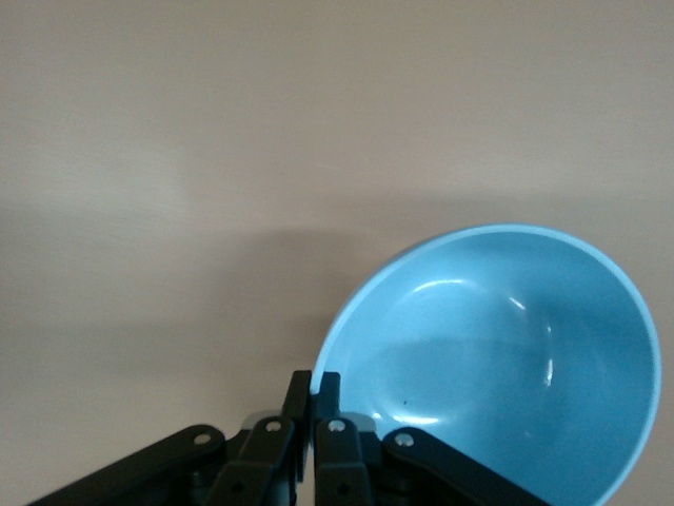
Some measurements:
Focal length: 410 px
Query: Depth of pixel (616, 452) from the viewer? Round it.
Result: 6 inches
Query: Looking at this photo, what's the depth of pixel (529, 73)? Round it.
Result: 10 inches
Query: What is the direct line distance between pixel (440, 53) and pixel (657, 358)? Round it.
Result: 8 inches
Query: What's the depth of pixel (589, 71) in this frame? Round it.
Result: 10 inches
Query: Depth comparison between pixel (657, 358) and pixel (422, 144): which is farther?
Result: pixel (422, 144)
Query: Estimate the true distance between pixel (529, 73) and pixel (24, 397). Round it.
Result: 15 inches
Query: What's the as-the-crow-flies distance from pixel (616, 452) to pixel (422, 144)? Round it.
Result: 7 inches
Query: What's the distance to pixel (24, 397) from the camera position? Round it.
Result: 10 inches
